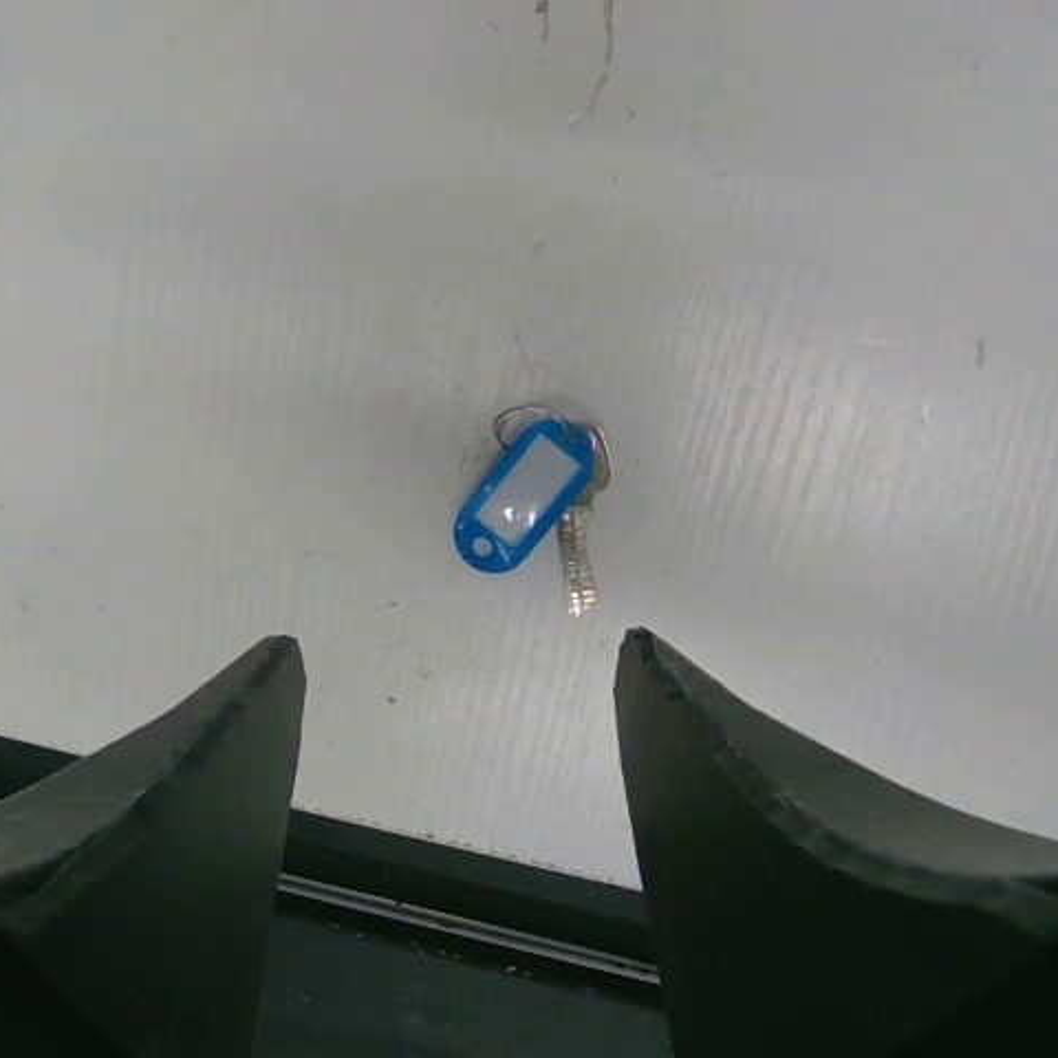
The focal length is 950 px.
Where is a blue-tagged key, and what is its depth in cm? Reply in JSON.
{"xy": [536, 479], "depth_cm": 25.7}
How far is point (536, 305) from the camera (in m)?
0.254
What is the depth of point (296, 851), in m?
0.295
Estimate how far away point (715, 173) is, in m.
0.242
